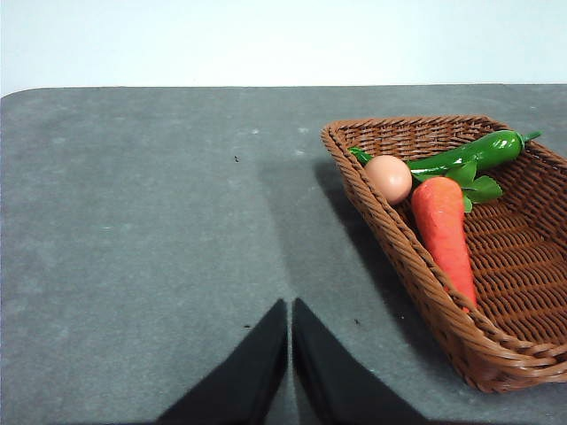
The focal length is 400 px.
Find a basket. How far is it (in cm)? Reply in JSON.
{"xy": [505, 344], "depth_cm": 18.3}
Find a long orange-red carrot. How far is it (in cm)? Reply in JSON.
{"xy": [438, 207], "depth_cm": 31.0}
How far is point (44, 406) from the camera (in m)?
0.22
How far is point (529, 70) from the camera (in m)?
0.77
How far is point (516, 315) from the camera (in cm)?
26.7
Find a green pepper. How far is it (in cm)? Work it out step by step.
Position in the image: (500, 146)
Endpoints: (471, 142), (481, 169)
Span in pixels = sqrt((481 - 471)**2 + (169 - 142)**2) = 29 px
Real span ~ 2.8 cm
Distance = focal length * real span / span in pixels = 400 * 2.8 / 29 = 38.6 cm
